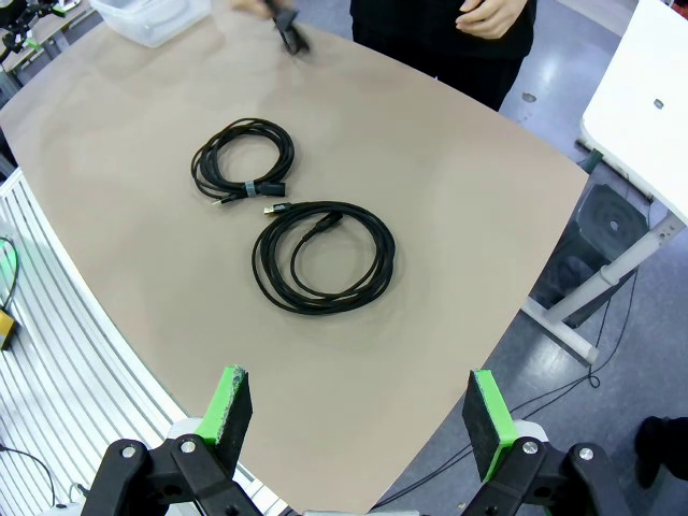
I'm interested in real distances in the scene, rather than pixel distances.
Straight-line distance, the spot at pixel (406, 252) to the spot at pixel (567, 339): 0.992 metres.
Straight-line distance, the spot at pixel (593, 223) to the spot at pixel (639, 356): 0.624 metres.
Straight-line distance, the spot at pixel (218, 188) to the spot at pixel (232, 71): 0.268 metres.
The distance between the lens and the spot at pixel (567, 339) is 1.147 metres.
Along the camera's viewing axis, the spot at pixel (218, 188) is 0.500 metres out.
In this image, the depth of the spot at pixel (593, 223) is roughly 0.965 metres.
Relative to the camera, the spot at pixel (402, 318) sits at a depth of 0.431 metres.
Of the pair the spot at pixel (232, 71) and the spot at pixel (639, 356), the one farther out is the spot at pixel (639, 356).
